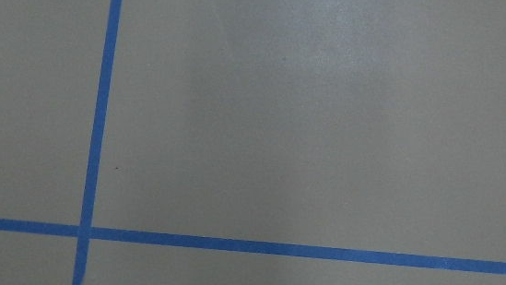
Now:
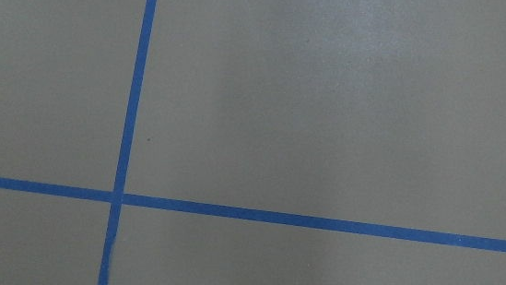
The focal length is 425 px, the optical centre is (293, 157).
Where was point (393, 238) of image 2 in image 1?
[378, 263]
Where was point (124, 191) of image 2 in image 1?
[92, 224]
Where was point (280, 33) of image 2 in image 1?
[255, 51]
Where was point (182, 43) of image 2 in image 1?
[149, 63]
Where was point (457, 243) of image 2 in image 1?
[443, 266]
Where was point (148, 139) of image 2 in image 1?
[116, 168]
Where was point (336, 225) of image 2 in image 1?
[320, 252]
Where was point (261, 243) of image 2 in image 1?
[241, 274]
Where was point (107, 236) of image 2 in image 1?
[75, 274]
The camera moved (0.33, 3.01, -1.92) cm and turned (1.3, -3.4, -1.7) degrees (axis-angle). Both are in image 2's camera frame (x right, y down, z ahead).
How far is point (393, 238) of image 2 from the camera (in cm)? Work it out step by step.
In image 1: (378, 263)
Lens distortion: small
Without the rotation = (378, 263) rotated by (-1.3, 3.4, 1.7) degrees = (402, 278)
Disparity in y = 278 - 238 = 40 px
Pixels from centre = 278 - 157 = 121 px
Depth = (focal length · move down - pixels from centre · move ahead) / disparity = (425 · 3.01 - 121 · (-1.92)) / 40 = (1279.25 - (-232.32)) / 40 = 1511.57 / 40 = 37.8 cm
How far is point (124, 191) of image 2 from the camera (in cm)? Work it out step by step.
In image 1: (92, 224)
Lens distortion: small
Without the rotation = (92, 224) rotated by (-1.3, 3.4, 1.7) degrees = (119, 227)
Disparity in y = 227 - 191 = 36 px
Pixels from centre = 227 - 157 = 70 px
Depth = (focal length · move down - pixels from centre · move ahead) / disparity = (425 · 3.01 - 70 · (-1.92)) / 36 = (1279.25 - (-134.4)) / 36 = 1413.65 / 36 = 39.3 cm
